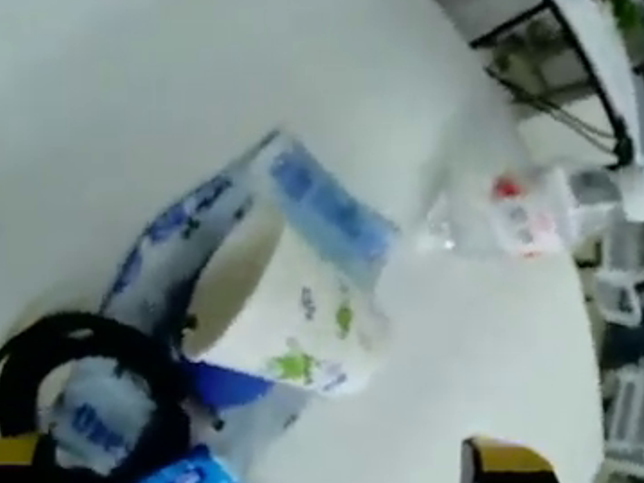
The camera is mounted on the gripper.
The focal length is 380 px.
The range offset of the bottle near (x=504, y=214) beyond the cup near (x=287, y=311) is 93 mm.
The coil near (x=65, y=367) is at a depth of 147 mm.
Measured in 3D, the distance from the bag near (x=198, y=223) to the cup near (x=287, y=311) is 88 mm.
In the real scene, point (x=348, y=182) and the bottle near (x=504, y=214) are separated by 109 mm, point to point.
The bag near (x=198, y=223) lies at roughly 198 mm from the camera.
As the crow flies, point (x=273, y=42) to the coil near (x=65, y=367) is 247 mm.
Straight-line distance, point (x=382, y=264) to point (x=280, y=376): 118 mm.
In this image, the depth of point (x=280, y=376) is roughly 152 mm.
